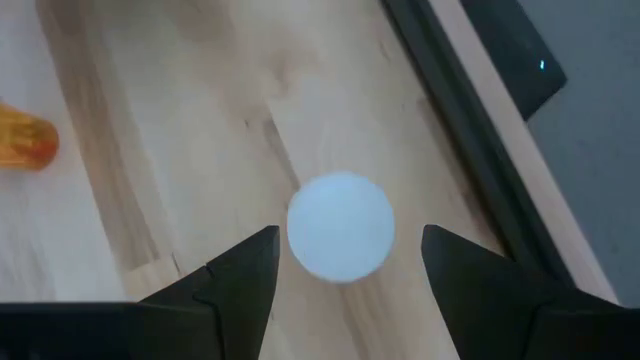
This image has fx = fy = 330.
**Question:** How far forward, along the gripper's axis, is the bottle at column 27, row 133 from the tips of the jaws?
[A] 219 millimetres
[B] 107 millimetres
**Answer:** B

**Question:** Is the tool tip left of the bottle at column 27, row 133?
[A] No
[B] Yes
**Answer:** A

